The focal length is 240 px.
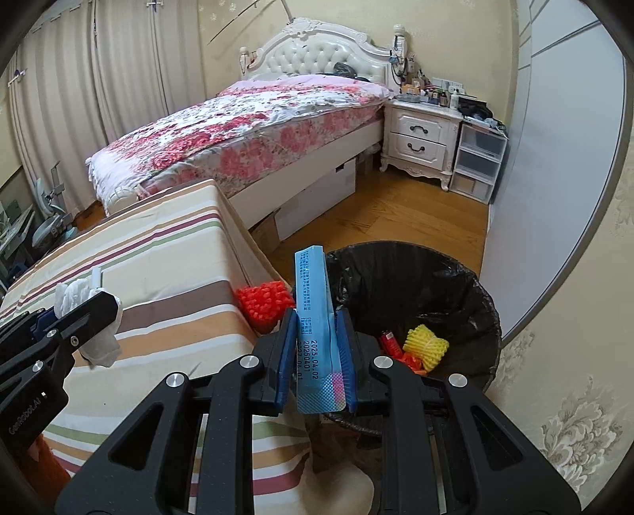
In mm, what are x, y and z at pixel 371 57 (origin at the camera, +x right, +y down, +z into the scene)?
(427, -1575, 1434)

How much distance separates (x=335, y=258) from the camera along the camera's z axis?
33.5 cm

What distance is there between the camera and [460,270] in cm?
30.0

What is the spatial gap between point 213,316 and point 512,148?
156.7 cm

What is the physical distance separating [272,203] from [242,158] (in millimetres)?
263

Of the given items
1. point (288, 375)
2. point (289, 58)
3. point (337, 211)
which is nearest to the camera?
point (288, 375)

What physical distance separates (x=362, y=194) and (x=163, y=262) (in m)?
1.377

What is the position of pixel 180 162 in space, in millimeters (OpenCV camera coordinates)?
(-392, -264, 577)

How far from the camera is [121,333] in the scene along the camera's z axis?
178 millimetres

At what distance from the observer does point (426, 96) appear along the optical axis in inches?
53.24

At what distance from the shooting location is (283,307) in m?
0.235

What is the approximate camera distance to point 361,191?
59.36 inches

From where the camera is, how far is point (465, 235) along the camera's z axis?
117.2 centimetres

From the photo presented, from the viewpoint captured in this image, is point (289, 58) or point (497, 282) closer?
point (497, 282)

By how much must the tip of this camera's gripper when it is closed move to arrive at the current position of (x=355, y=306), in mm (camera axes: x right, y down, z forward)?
(50, 34, 203)

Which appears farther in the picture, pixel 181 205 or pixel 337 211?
pixel 337 211

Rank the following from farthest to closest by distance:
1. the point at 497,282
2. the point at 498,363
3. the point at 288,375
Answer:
the point at 497,282
the point at 498,363
the point at 288,375

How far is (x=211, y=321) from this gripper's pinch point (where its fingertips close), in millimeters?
112

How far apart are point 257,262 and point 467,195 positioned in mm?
1570

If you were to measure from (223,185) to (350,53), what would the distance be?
1718 mm

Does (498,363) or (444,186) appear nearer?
(498,363)

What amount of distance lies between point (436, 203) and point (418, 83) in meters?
0.934

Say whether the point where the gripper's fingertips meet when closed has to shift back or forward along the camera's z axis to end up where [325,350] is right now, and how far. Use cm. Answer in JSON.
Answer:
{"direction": "back", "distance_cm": 2.7}

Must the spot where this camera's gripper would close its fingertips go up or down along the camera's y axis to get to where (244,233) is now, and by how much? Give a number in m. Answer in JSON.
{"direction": "up", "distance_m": 0.078}

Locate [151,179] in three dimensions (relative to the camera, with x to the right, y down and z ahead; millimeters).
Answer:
(-448, -206, 523)

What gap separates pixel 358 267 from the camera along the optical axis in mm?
341

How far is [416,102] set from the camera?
1.335 meters
